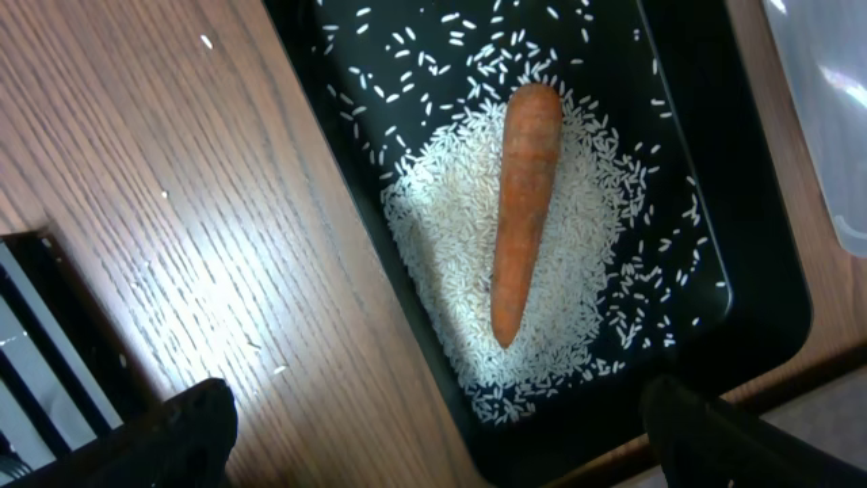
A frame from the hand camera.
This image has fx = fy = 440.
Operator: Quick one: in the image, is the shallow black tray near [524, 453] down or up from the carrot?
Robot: down
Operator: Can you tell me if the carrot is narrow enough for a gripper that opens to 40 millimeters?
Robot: yes
